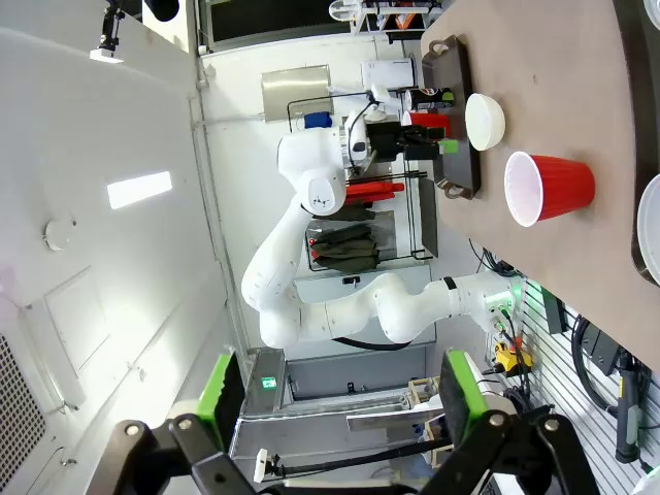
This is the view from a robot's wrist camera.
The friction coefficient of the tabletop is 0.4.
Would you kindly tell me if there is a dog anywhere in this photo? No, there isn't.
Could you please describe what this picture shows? A sideways view of a lab-like room where a white robot arm stands beside a table with tableware on it, with black and green gripper fingers at the edge of the view.
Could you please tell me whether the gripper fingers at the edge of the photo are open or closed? They are open.
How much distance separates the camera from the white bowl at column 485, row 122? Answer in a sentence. The camera is separated from the white bowl at column 485, row 122 by 623 millimeters.
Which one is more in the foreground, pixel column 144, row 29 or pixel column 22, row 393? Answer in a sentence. Depth-wise, of pixel column 144, row 29 and pixel column 22, row 393, the nearer is pixel column 22, row 393.
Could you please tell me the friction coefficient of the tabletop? It is 0.4.
